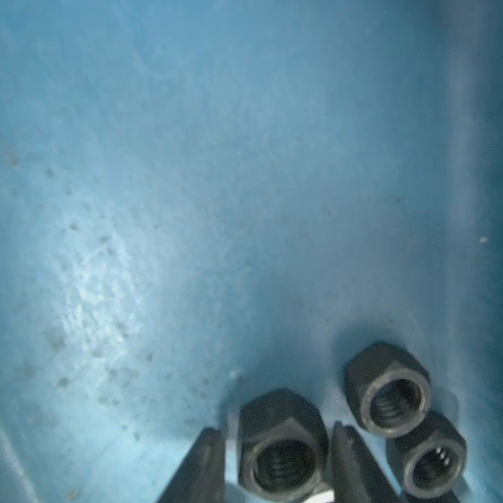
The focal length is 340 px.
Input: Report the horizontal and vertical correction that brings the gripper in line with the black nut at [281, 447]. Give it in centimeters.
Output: Left: 0.0 centimeters and down: 0.6 centimeters.
